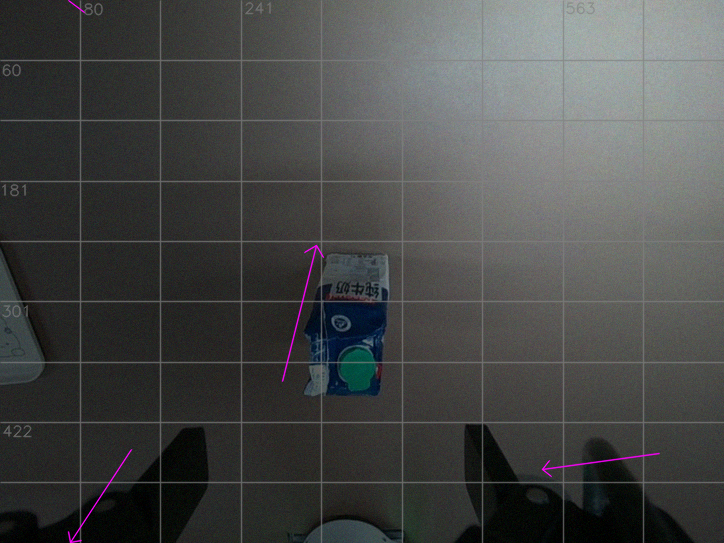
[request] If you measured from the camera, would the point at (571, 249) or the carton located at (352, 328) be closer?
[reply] The carton located at (352, 328)
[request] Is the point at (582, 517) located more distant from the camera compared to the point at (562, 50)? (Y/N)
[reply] N
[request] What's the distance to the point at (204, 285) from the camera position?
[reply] ~56 cm
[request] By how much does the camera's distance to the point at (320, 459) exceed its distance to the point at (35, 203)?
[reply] ~12 cm
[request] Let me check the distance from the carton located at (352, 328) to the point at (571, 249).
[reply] ~32 cm
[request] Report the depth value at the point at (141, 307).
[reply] ~58 cm
